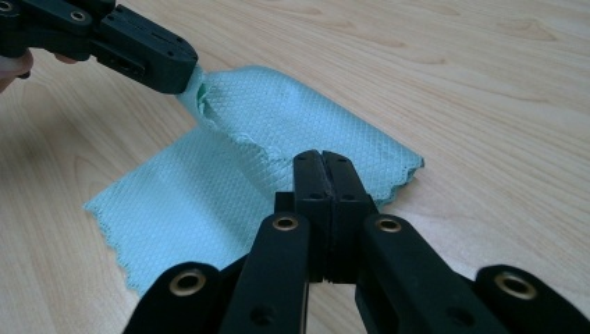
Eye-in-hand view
How much depth separates the surface at (336, 164) from the surface at (102, 49)?
A. 0.7 centimetres
B. 1.4 centimetres
C. 3.1 centimetres
D. 0.3 centimetres
Answer: C.
Can you tell how far the cloth near (195, 188) is from the camera?
A. 26.1 centimetres
B. 17.9 centimetres
Answer: B.
Could you estimate how far the surface at (475, 223) is from the camera?
A. 22.0 centimetres
B. 14.4 centimetres
Answer: B.
